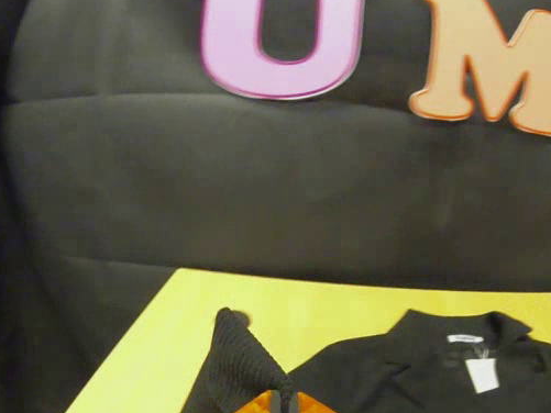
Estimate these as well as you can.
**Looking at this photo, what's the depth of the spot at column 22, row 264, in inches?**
25.4 inches

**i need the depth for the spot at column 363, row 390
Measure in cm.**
32.6 centimeters

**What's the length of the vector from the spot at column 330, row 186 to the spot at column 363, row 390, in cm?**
38.0 centimeters

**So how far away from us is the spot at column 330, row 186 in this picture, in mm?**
593 millimeters

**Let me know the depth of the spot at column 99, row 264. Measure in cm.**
68.2 centimeters

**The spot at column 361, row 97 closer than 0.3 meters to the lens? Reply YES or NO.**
NO

